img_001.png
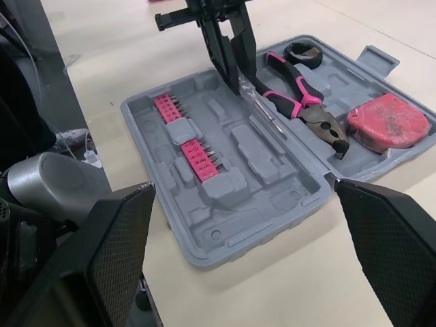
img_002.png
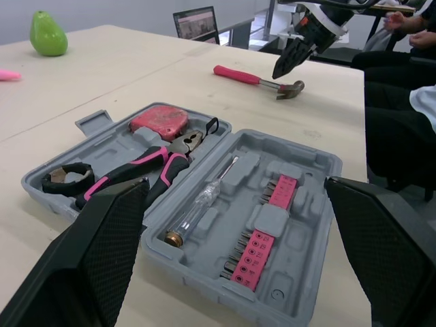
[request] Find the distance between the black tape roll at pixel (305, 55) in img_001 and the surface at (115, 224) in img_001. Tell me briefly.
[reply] 317 millimetres or so.
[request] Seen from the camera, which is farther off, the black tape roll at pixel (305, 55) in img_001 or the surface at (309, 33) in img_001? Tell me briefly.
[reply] I'd go with the surface at (309, 33) in img_001.
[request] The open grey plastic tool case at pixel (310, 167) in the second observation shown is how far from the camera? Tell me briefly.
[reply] About 290 millimetres.
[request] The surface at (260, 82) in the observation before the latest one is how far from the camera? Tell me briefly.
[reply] Looks like 290 millimetres.
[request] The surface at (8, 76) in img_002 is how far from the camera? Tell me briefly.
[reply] Depth: 440 millimetres.
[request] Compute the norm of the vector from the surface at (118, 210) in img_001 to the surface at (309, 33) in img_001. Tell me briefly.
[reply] I'd say 396 millimetres.
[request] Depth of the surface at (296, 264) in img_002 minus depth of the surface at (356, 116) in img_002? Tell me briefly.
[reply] Something like -240 millimetres.
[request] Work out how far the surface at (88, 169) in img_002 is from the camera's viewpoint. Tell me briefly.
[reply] The surface at (88, 169) in img_002 sits about 241 millimetres away.
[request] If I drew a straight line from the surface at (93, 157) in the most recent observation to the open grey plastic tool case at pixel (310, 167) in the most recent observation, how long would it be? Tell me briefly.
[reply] They're about 229 millimetres apart.
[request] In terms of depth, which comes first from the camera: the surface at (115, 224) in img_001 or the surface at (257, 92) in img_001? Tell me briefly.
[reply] Pretty sure it's the surface at (115, 224) in img_001.
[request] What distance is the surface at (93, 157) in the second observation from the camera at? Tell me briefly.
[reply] Roughly 268 millimetres from the viewpoint.
